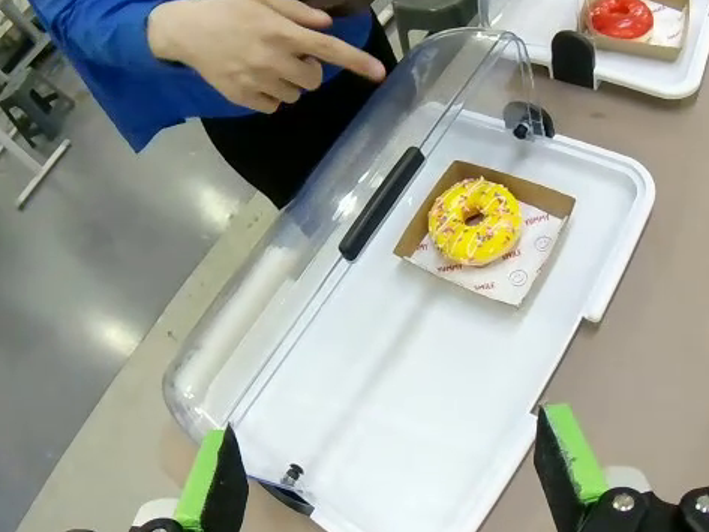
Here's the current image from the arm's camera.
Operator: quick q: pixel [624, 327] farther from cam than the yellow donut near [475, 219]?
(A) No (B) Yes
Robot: (A)
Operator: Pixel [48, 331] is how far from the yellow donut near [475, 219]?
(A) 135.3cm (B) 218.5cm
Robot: (B)
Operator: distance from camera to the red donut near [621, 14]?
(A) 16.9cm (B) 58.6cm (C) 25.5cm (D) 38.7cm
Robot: (B)
